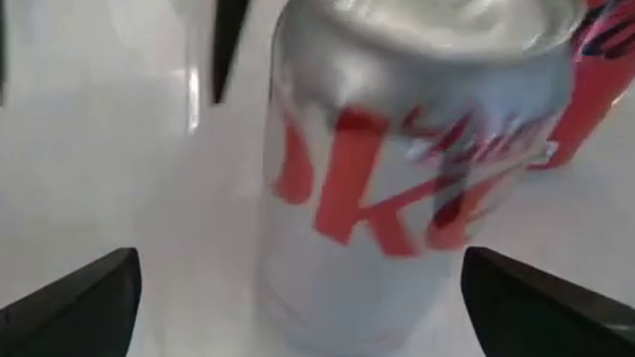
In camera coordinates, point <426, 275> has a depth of 13.7 centimeters.
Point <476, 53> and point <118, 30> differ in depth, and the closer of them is point <476, 53>.
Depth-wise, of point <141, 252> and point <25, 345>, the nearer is point <25, 345>.
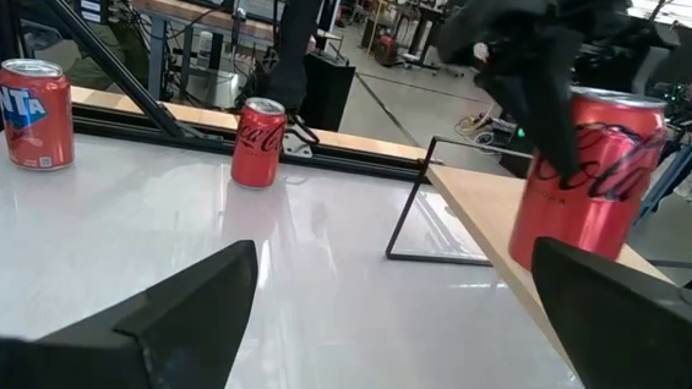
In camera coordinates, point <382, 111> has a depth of 381.0 centimeters.
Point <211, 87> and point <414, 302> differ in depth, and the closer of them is point <414, 302>.
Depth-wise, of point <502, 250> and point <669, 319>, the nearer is point <669, 319>.
